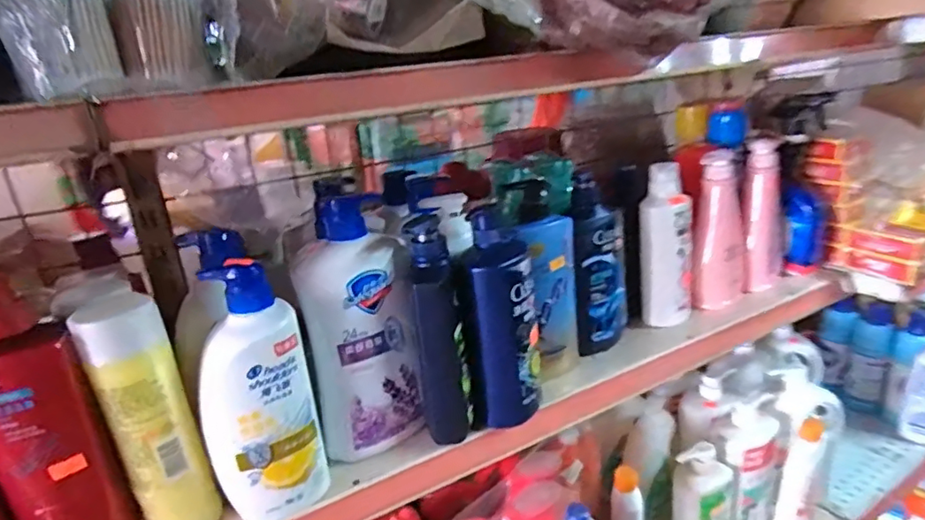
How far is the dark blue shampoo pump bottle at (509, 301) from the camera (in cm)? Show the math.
Edge pixels: (496, 203), (505, 428)
True span ≈ 22.8 cm
Span in the image = √((505 - 496)² + (428 - 203)²) = 225 px
Focal length ≈ 550 px
Distance from the camera = focal length · true span / span in the image = 550 · 22.8 / 225 = 55.7 cm
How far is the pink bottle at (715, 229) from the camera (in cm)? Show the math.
Edge pixels: (717, 149), (717, 310)
True span ≈ 22.0 cm
Span in the image = 310 - 149 = 161 px
Distance from the camera = focal length · true span / span in the image = 550 · 22.0 / 161 = 75.2 cm
